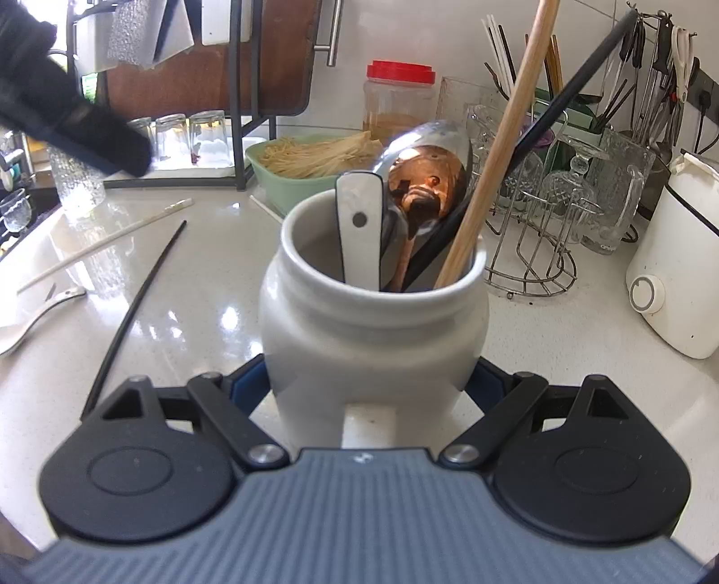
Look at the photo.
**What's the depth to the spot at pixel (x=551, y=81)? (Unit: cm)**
34.6 centimeters

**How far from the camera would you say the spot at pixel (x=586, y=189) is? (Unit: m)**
0.290 meters

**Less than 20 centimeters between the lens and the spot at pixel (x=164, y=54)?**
no

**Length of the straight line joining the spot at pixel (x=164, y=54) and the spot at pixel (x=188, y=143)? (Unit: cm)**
14.4 centimeters

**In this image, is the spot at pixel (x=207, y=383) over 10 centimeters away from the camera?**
no

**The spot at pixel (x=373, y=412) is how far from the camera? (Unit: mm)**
83 millimeters

